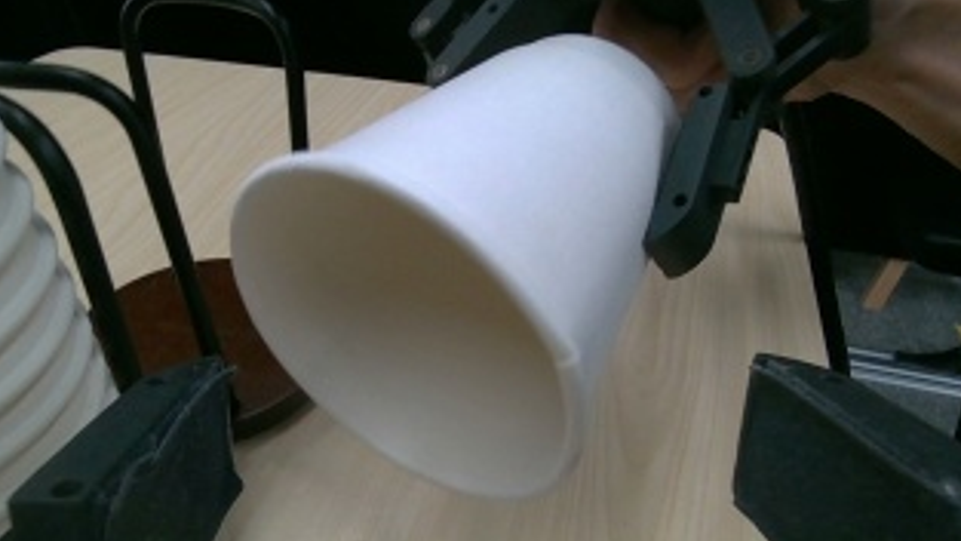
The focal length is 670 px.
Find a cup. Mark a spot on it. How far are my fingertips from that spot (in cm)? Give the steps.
Where the fingertips would meet: at (477, 395), depth ≈ 11.4 cm
Cup: at (526, 195), depth ≈ 11.3 cm
Forward = object depth - fingertip depth = 11.3 - 11.4 = -0.1 cm
Right of the fingertips ≈ 0.8 cm
Down from the fingertips ≈ -3.4 cm
Straight-line distance = sqrt(forward^2 + right^2 + down^2) = sqrt((-0.1)^2 + 0.8^2 + (-3.4)^2) = 3.5 cm
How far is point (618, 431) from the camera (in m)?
0.250
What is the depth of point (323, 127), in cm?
45.4
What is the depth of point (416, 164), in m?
0.107
